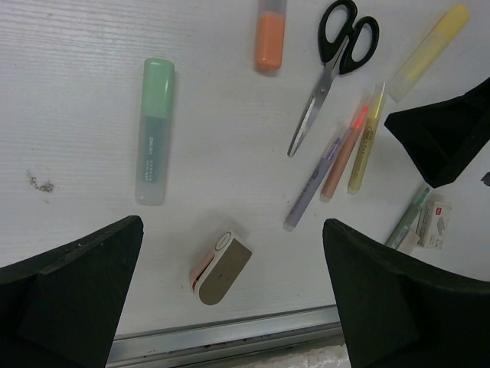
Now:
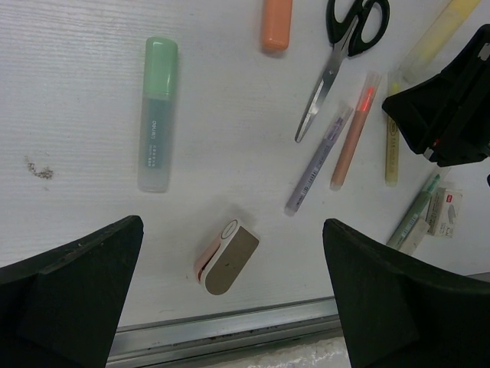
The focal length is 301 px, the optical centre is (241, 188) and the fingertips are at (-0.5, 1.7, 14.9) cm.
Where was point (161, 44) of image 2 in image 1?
[158, 65]
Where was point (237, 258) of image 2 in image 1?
[230, 270]
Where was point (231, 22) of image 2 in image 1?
[226, 43]
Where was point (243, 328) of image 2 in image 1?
[237, 337]
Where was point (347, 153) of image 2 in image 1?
[338, 168]
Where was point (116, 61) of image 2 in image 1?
[116, 80]
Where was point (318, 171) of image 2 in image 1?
[316, 188]
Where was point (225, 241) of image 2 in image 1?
[219, 253]
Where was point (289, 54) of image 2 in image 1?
[282, 73]
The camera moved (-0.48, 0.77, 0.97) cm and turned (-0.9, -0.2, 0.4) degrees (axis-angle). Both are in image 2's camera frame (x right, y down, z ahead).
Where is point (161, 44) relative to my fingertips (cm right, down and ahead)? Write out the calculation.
Same point in image 1: (158, 65)
Lens distortion: small
Corrected for the turn = (158, 65) rotated by (0.9, 0.2, -0.4) degrees = (158, 60)
Parallax in y = 60 − 44 = 16 px
Pixels from centre = 60 − 188 = -128 px
Depth = (focal length × move down − pixels from centre × move ahead) ÷ parallax = (301 × 0.77 − (-128) × 0.97) ÷ 16 = (231.77 − (-124.16)) ÷ 16 = 355.93 ÷ 16 = 22.2 cm
Right of the camera = (x − centre x) × depth ÷ focal length = (161 − 241) × 22.2 ÷ 301 = -5.9 cm
Down from the camera = (y − centre y) × depth ÷ focal length = (44 − 188) × 22.2 ÷ 301 = -10.6 cm
Offset = (right, down, depth) − fingertips = (-5.9, -10.6, 22.2) − (-0.5, 1.7, 14.9) = (-5.4, -12.3, 7.3) cm
Between the fingers? no
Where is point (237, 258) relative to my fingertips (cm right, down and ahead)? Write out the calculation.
Same point in image 1: (230, 270)
Lens distortion: small
Corrected for the turn = (230, 270) rotated by (0.9, 0.2, -0.4) degrees = (232, 265)
Parallax in y = 265 − 258 = 7 px, too small to triangulate
Depth by eye ≈ 25.0 cm
Right of the camera = (x − centre x) × depth ÷ focal length = (237 − 241) × 25.0 ÷ 301 = -0.3 cm
Down from the camera = (y − centre y) × depth ÷ focal length = (258 − 188) × 25.0 ÷ 301 = 5.8 cm
Offset = (right, down, depth) − fingertips = (-0.3, 5.8, 25.0) − (-0.5, 1.7, 14.9) = (0.2, 4.1, 10.1) cm
Between the fingers? no
